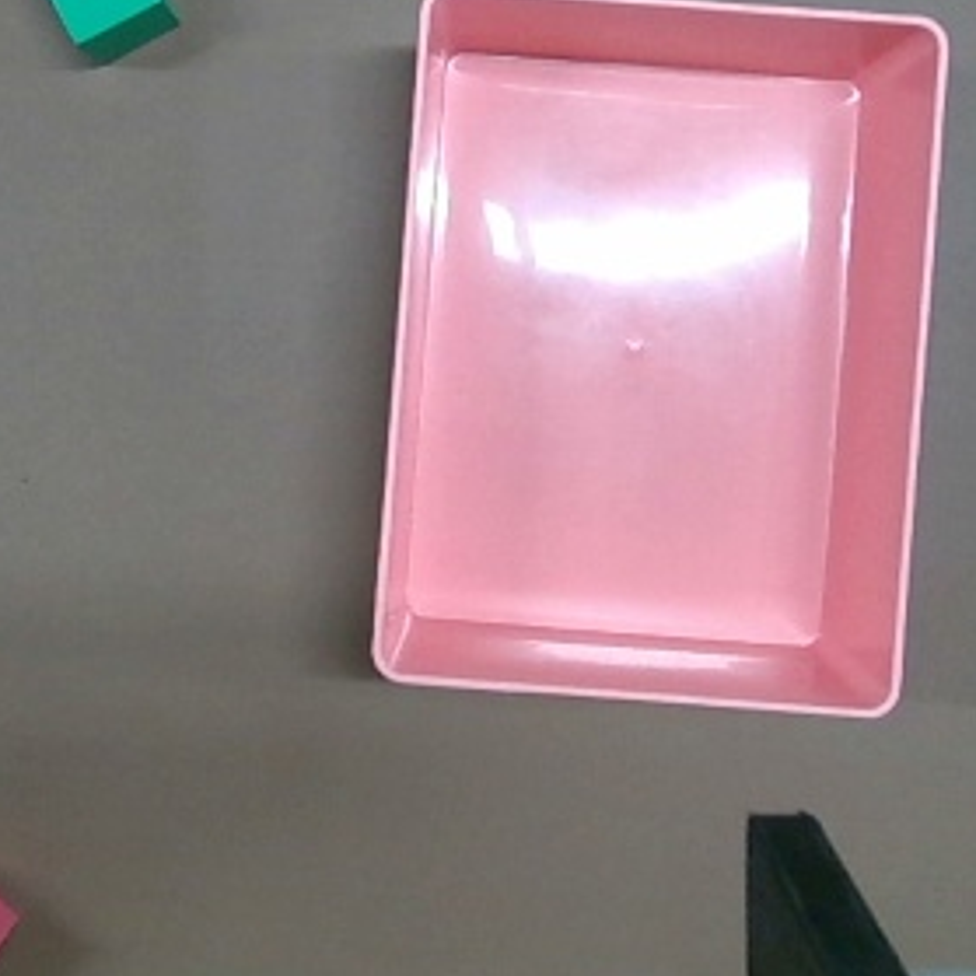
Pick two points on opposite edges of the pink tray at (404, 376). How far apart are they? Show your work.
Physical size ≈ 33.0 cm
Edges: (634, 698), (687, 0)
Size in the image = √((687 − 634)² + (698 − 0)²) = 700 px
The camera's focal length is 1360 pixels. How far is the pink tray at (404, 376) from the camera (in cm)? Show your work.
Distance = focal length × physical size ÷ size in the image = 1360 × 33.0 ÷ 700 = 64.1 cm
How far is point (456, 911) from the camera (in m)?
0.715
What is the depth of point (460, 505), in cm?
71.8
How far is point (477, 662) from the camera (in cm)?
64.9
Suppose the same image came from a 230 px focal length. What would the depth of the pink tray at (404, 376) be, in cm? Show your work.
Distance = focal length × physical size ÷ size in the image = 230 × 33.0 ÷ 700 = 10.8 cm
